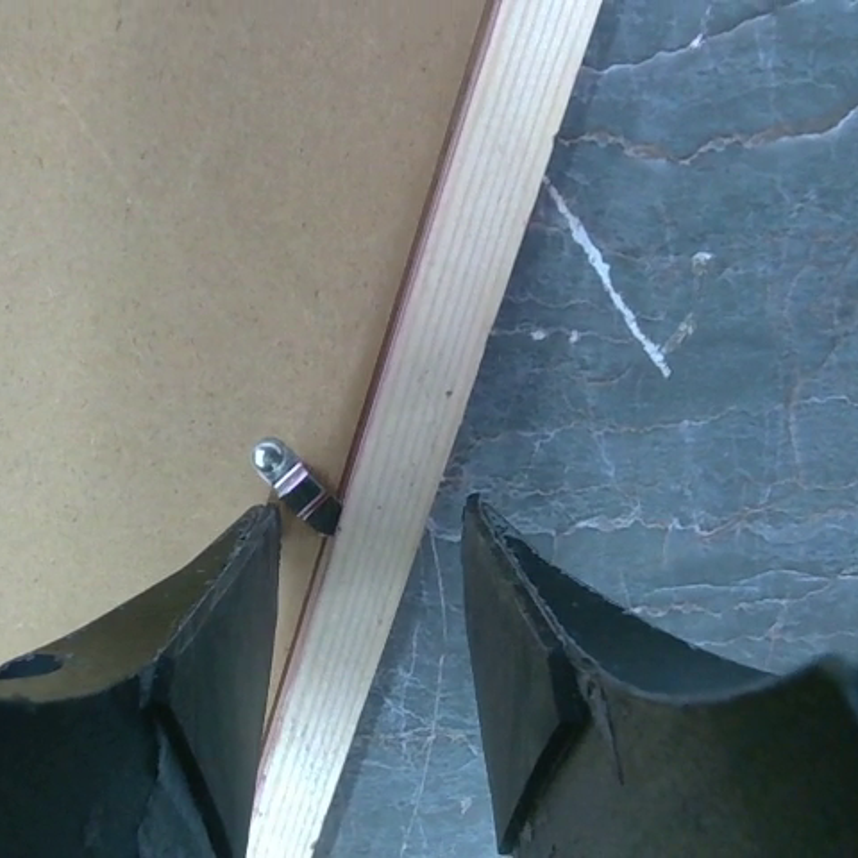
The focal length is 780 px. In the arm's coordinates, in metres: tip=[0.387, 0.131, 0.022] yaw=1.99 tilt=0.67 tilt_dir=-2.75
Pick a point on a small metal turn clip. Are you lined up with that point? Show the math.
Small metal turn clip: at (306, 496)
Going straight down, the gripper lands at: (369, 497)
Error right in the picture ≈ -0.013 m
Error up in the picture ≈ 0.000 m
Picture right, in the arm's axes = (cos(yaw), sin(yaw)) = (cos(1.99), sin(1.99)) = (-0.407, 0.913)
Picture up, in the arm's axes = (-sin(yaw), cos(yaw)) = (-0.913, -0.407)
Move = error right * picture right + error up * picture up = -0.013 * (-0.407, 0.913) + 0.000 * (-0.913, -0.407) = (0.005, -0.012) m
Target = tip + move = (0.387, 0.131) + (0.005, -0.012) = (0.392, 0.119) m
Length of the move = sqrt(0.005^2 + (-0.012)^2) = 0.013 m
Lined up (within 0.02 m)? 0.013 < 0.02, so yes
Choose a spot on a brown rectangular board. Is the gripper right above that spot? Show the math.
Brown rectangular board: at (531, 43)
Going straight down, the gripper lands at: (369, 497)
Error right in the picture ≈ 0.029 m
Error up in the picture ≈ 0.087 m
Picture right, in the arm's axes = (cos(yaw), sin(yaw)) = (cos(1.99), sin(1.99)) = (-0.407, 0.913)
Picture up, in the arm's axes = (-sin(yaw), cos(yaw)) = (-0.913, -0.407)
Move = error right * picture right + error up * picture up = 0.029 * (-0.407, 0.913) + 0.087 * (-0.913, -0.407) = (-0.091, -0.009) m
Target = tip + move = (0.387, 0.131) + (-0.091, -0.009) = (0.296, 0.122) m
Length of the move = sqrt((-0.091)^2 + (-0.009)^2) = 0.091 m
Lined up (within 0.02 m)? 0.091 >= 0.02, so no
